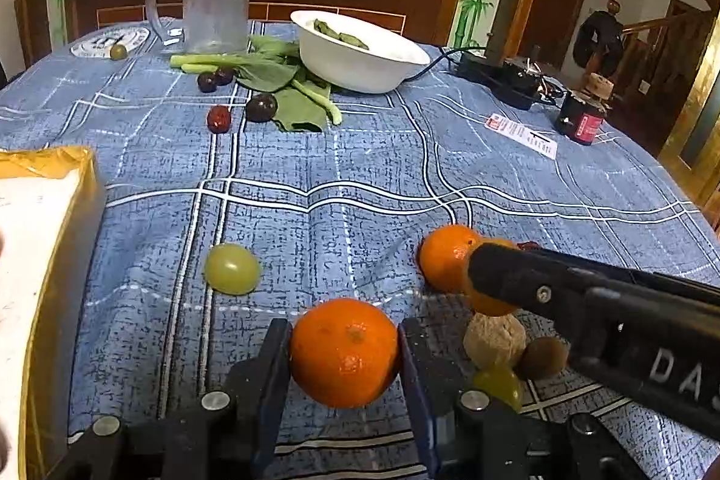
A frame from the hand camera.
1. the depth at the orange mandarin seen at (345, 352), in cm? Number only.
10.2
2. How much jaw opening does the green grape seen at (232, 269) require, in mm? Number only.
27
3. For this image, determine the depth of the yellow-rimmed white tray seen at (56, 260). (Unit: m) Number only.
0.118
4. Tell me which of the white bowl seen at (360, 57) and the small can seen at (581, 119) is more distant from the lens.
small can
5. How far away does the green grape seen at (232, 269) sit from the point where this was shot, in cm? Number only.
16.2
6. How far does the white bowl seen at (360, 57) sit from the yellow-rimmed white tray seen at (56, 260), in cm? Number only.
28.7
